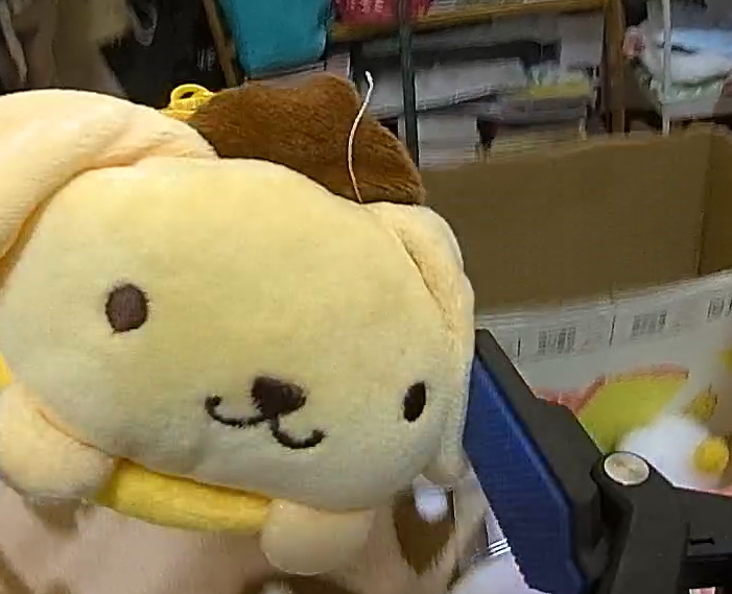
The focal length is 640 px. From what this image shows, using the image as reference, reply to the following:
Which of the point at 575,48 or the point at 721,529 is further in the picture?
the point at 575,48

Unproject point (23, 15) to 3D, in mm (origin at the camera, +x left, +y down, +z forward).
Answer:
(522, -425, 822)

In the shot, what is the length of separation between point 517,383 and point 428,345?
1.7 centimetres

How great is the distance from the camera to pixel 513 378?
0.347 feet

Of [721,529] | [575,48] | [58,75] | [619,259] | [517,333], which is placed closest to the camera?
[721,529]

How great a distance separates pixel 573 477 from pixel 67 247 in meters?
0.08

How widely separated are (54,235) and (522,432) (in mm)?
73

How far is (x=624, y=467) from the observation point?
0.09 metres

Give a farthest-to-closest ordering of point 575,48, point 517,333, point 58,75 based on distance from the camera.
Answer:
point 575,48 → point 58,75 → point 517,333

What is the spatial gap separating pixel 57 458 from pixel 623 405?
0.26 meters

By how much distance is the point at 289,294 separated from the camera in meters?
0.09

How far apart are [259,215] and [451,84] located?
3.476 feet

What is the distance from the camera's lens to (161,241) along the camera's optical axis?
8.4 cm

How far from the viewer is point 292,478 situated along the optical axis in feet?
0.32

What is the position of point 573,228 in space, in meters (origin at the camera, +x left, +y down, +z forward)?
(-0.132, -0.038, 0.391)

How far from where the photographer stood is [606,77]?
1.06m

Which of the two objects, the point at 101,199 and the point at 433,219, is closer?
the point at 101,199

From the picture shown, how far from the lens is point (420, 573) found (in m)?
0.29

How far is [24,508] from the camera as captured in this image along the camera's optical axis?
0.35 m

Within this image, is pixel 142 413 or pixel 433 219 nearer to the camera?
pixel 142 413

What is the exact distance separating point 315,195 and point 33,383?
0.05m

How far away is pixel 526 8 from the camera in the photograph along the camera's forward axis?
0.95m

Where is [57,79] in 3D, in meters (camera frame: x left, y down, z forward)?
(0.500, -0.347, 0.922)
